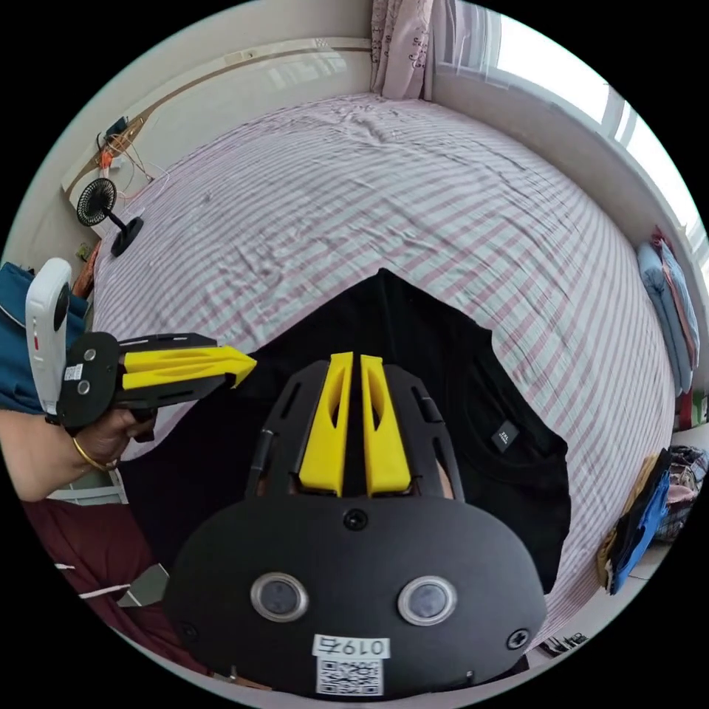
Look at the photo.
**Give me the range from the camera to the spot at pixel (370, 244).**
31.2 cm.

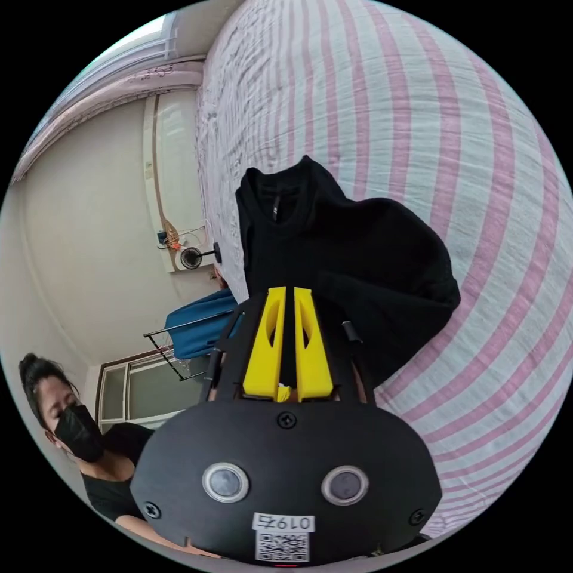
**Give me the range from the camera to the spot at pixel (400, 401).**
13.3 cm.

